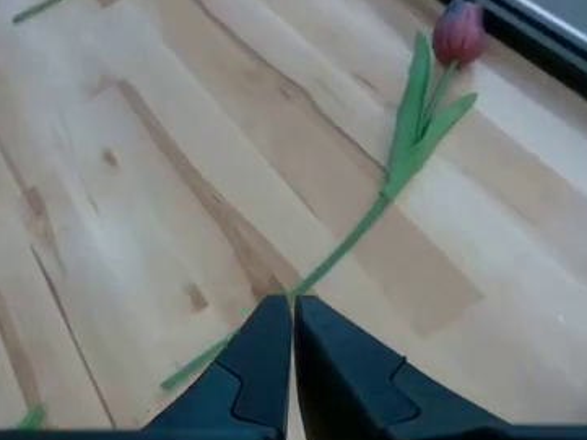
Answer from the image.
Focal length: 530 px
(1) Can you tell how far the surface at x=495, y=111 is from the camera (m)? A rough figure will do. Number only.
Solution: 0.36
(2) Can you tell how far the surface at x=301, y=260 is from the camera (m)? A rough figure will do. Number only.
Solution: 0.33
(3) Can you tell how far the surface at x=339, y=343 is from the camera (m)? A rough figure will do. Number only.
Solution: 0.08
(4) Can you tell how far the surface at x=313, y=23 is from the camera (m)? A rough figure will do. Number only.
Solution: 0.43
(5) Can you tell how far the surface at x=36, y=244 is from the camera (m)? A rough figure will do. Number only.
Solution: 0.37
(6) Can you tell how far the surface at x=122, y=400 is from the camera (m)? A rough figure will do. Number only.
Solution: 0.31
